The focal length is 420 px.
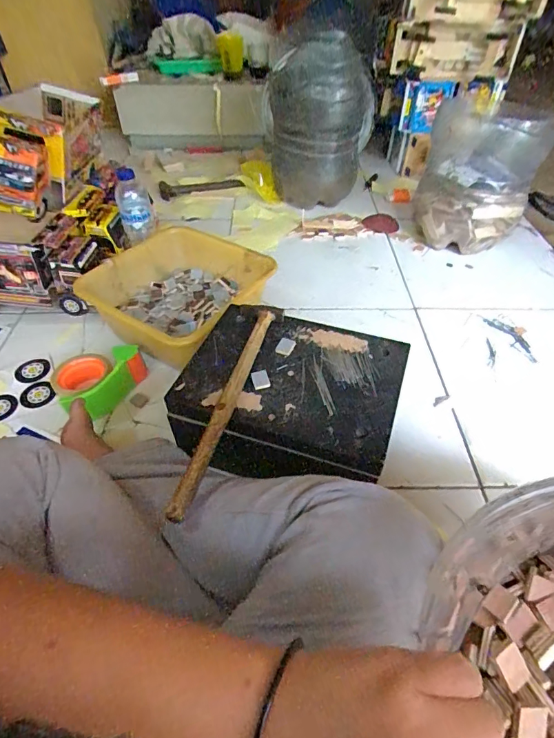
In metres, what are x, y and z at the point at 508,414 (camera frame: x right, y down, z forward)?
(0.373, 0.074, 0.682)

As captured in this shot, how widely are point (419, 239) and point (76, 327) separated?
80.7cm

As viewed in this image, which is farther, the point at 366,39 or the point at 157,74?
the point at 366,39

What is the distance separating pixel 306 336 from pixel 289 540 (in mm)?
318

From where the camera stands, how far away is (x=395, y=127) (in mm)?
1365

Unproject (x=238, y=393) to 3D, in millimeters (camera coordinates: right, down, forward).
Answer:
(-48, 30, 525)

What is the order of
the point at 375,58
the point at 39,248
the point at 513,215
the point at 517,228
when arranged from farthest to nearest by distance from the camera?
the point at 375,58 → the point at 517,228 → the point at 513,215 → the point at 39,248

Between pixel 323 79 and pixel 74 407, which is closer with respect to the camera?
pixel 74 407

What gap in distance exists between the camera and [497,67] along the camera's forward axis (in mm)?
1172

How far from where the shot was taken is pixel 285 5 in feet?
5.11

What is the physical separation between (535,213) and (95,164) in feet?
4.57

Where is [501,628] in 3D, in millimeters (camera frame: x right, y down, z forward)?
(155, 179, 293)

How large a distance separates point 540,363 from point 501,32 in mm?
960

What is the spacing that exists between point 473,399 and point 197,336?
460 mm

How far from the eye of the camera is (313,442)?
1.660 ft

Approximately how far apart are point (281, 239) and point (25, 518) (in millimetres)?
832

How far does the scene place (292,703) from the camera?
204 mm

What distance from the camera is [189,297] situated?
2.646 ft

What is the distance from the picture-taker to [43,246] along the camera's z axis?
2.384ft

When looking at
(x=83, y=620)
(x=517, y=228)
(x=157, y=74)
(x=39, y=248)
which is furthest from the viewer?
(x=157, y=74)

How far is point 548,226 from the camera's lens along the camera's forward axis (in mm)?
1392

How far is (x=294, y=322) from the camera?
2.053ft

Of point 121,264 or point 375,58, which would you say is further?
point 375,58
